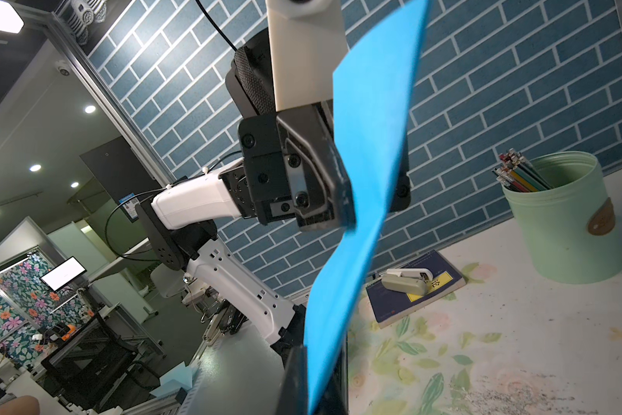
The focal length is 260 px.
[request] how much left or right till im lined up with the green pencil cup at (564, 217)
Give it in cm. Format: JSON Positive means left.
[reply] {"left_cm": -35.5}
[request] Robot, how far forward along the tool axis is the green pencil cup at (564, 217) from your fingertips? Give it in cm. Format: JSON
[reply] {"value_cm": 25.2}
